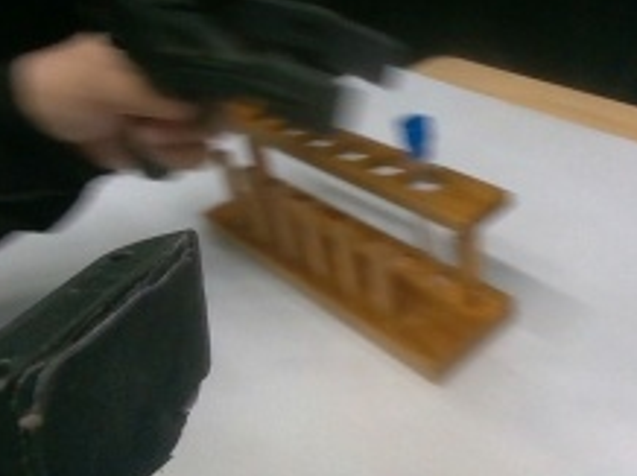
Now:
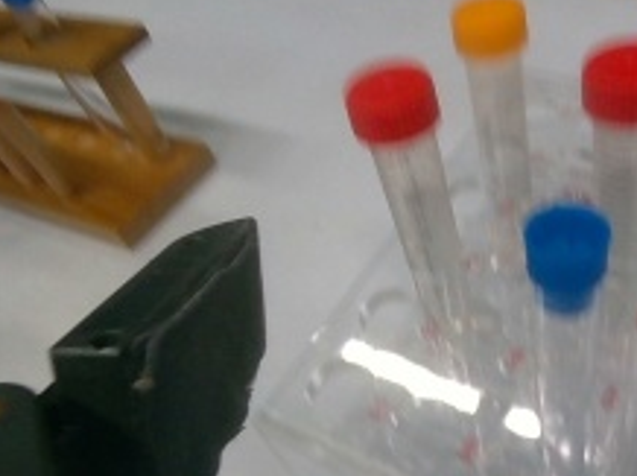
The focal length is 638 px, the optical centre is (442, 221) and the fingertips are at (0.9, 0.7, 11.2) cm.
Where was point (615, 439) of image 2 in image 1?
out of view
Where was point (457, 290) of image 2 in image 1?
out of view
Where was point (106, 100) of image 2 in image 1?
[451, 245]
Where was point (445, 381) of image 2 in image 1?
out of view
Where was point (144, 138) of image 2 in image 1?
[469, 282]
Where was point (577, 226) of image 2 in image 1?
out of view
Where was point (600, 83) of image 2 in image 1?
out of view
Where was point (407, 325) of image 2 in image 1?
out of view
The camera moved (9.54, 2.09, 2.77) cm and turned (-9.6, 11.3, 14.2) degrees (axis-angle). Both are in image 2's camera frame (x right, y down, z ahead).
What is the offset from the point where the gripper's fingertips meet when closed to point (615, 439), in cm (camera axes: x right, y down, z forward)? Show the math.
Match in image 1: out of view, so can't triangulate
Depth ≈ 14.0 cm
Right of the camera = (x − centre x) × depth ÷ focal length = (615 − 442) × 14.0 ÷ 638 = 3.8 cm
Down from the camera = (y − centre y) × depth ÷ focal length = (439 − 221) × 14.0 ÷ 638 = 4.8 cm
Offset = (right, down, depth) − fingertips = (3.8, 4.8, 14.0) − (0.9, 0.7, 11.2) = (2.9, 4.1, 2.8) cm
If I closed now, would that point be between the fingertips? no
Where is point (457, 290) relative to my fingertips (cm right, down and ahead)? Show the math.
Match in image 1: out of view, so can't triangulate
Depth ≈ 17.4 cm
Right of the camera = (x − centre x) × depth ÷ focal length = (457 − 442) × 17.4 ÷ 638 = 0.4 cm
Down from the camera = (y − centre y) × depth ÷ focal length = (290 − 221) × 17.4 ÷ 638 = 1.9 cm
Offset = (right, down, depth) − fingertips = (0.4, 1.9, 17.4) − (0.9, 0.7, 11.2) = (-0.5, 1.2, 6.2) cm
If I closed now, would that point be between the fingertips? no
